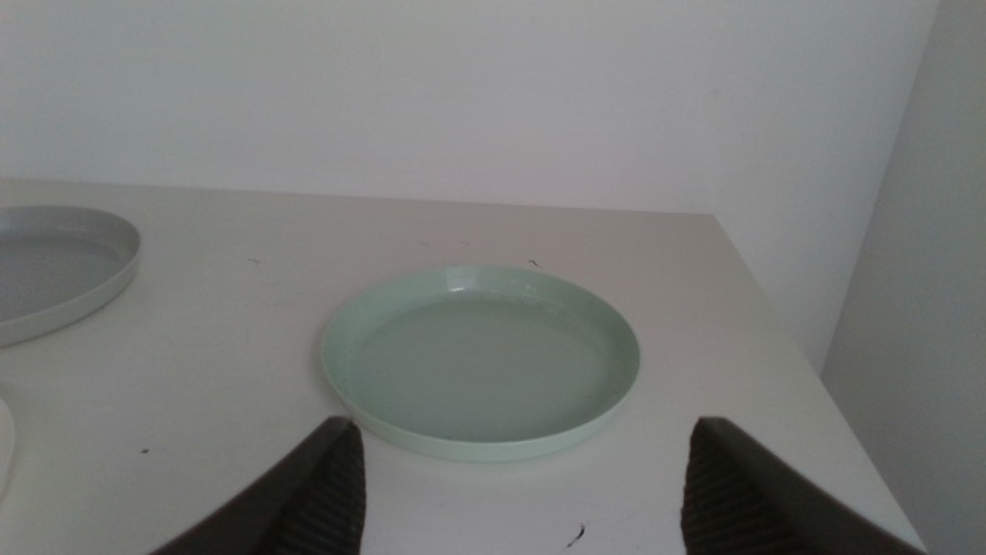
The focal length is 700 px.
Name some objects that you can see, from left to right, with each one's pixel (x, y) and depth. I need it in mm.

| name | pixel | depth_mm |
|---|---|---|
| gray round tray | [59, 265] | 502 |
| green round tray | [490, 364] | 422 |

